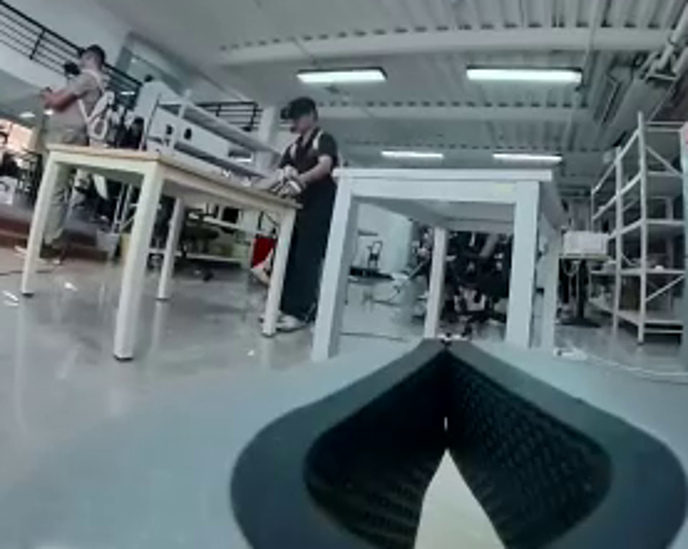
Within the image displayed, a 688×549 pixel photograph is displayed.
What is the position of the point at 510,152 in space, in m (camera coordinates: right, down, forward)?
(2.232, -1.588, 4.554)

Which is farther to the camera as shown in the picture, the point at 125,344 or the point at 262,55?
the point at 262,55

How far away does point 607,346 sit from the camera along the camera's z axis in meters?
2.308

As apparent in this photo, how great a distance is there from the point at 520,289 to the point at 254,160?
4790mm

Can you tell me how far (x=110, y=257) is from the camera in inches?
146.09

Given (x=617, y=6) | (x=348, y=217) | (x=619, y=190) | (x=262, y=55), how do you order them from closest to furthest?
(x=348, y=217) < (x=617, y=6) < (x=619, y=190) < (x=262, y=55)

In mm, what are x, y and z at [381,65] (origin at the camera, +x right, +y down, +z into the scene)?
(355, -2393, 3903)

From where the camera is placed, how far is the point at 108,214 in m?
4.172

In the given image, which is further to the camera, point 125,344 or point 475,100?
point 475,100

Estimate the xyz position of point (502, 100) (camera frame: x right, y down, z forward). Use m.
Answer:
(1.963, -2.138, 4.062)

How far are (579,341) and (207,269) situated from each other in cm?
370.6

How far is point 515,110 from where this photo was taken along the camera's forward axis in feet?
13.211

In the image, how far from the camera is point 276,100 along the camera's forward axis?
5116mm

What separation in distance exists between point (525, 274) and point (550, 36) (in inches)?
126.28

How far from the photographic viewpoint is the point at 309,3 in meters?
3.095

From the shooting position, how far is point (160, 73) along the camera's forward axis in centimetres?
462.9

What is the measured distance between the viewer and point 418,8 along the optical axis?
2818 mm

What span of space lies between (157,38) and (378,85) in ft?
9.807

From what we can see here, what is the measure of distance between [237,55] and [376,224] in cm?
280.9

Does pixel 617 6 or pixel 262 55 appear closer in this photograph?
pixel 617 6

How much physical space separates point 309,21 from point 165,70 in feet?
8.202

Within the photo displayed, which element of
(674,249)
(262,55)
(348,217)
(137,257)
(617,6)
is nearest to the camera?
(348,217)

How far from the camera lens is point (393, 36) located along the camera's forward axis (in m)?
3.306
